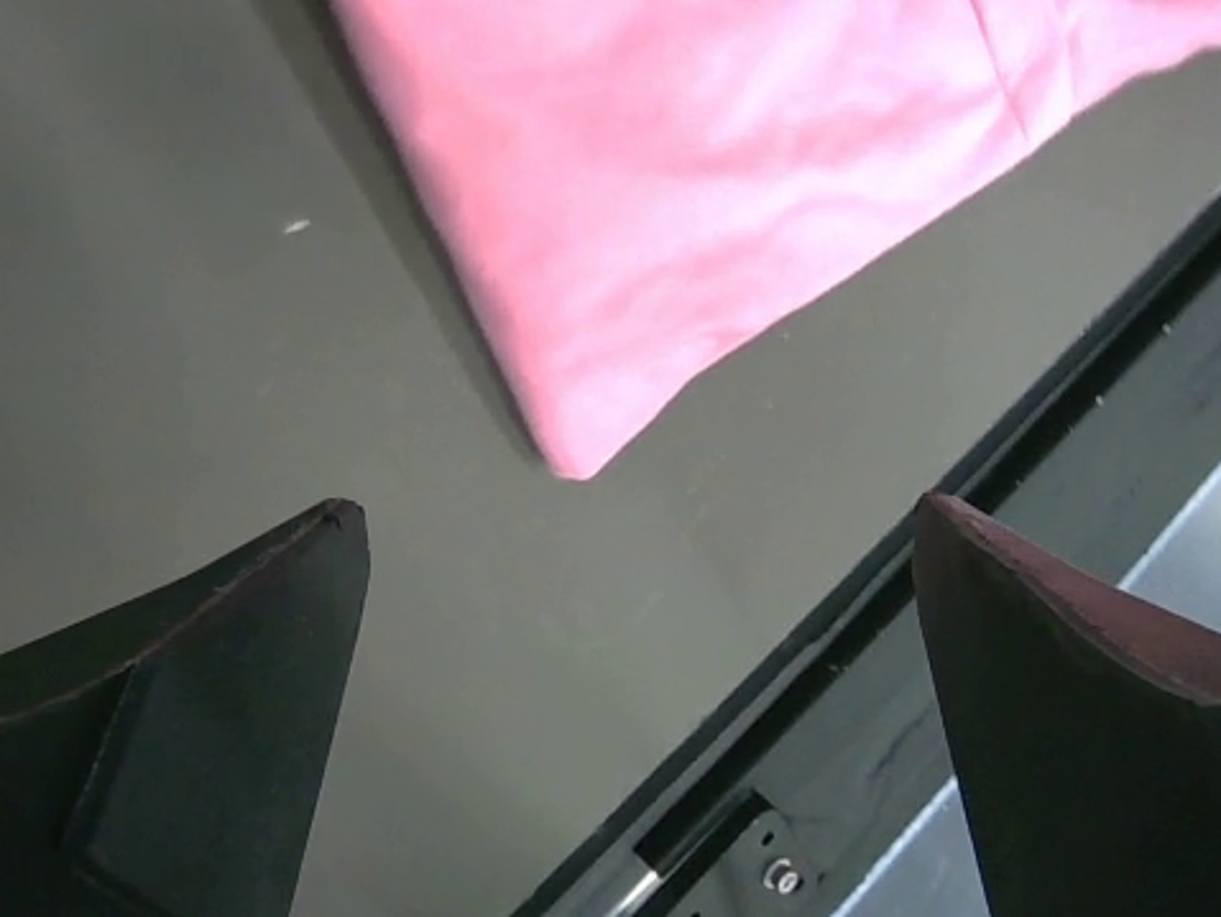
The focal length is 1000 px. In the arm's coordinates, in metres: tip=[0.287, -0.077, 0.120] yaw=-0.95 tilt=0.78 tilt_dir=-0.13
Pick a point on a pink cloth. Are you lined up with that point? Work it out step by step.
Pink cloth: at (685, 49)
Going straight down, the gripper lands at: (376, 350)
Error right in the image: about 0.074 m
Error up in the image: about 0.067 m
Image right, in the arm's axes = (cos(yaw), sin(yaw)) = (cos(-0.95), sin(-0.95)) = (0.582, -0.813)
Image up, in the arm's axes = (-sin(yaw), cos(yaw)) = (0.813, 0.582)
Move = error right * image right + error up * image up = 0.074 * (0.582, -0.813) + 0.067 * (0.813, 0.582) = (0.098, -0.021) m
Goal = tip + move = (0.287, -0.077) + (0.098, -0.021) = (0.385, -0.098) m
Distance to move = sqrt(0.098^2 + (-0.021)^2) = 0.100 m
Lined up (within 0.02 m)? 0.100 >= 0.02, so no
